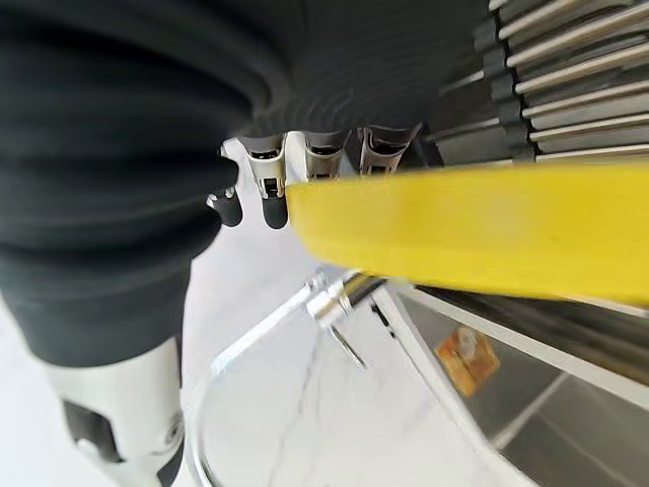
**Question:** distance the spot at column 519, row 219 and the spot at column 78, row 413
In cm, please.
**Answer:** 9.2cm

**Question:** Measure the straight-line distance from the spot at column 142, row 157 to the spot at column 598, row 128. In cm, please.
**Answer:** 26.9cm

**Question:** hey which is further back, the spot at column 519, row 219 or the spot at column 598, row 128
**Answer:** the spot at column 598, row 128

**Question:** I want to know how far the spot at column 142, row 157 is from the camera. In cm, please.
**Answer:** 4.9cm

